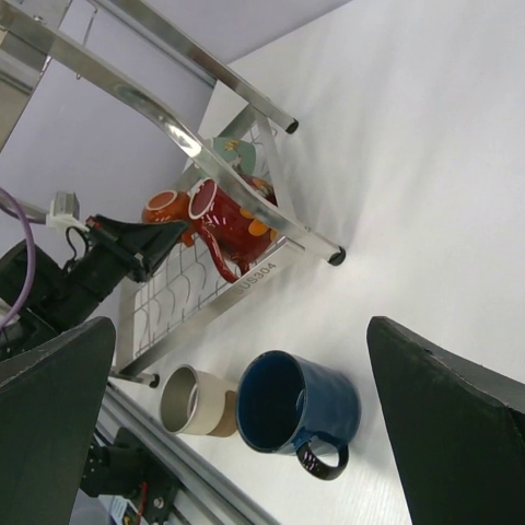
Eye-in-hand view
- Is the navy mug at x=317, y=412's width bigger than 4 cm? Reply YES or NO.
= YES
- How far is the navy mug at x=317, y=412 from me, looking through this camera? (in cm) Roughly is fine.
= 36
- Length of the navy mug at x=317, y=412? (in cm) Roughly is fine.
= 11
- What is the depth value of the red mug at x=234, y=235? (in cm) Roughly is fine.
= 50
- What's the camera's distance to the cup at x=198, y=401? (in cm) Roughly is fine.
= 46
